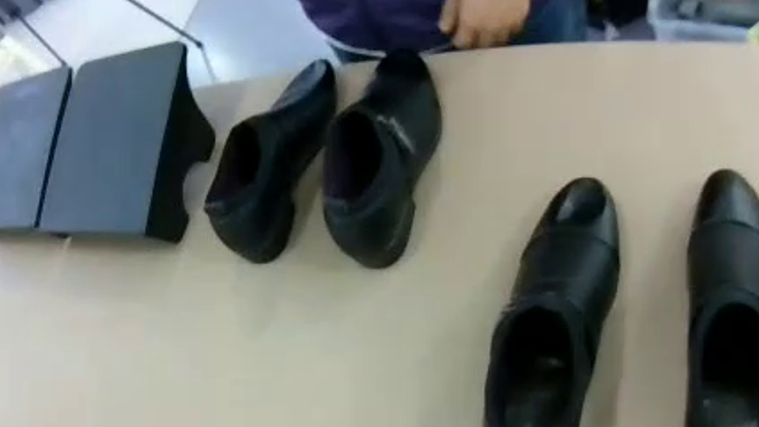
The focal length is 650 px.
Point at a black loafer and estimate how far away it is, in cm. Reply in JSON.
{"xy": [270, 148], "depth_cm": 63.4}
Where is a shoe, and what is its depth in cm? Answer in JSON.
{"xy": [546, 338], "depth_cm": 49.0}
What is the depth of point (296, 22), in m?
2.381
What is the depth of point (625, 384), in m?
0.492
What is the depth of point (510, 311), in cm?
45.3
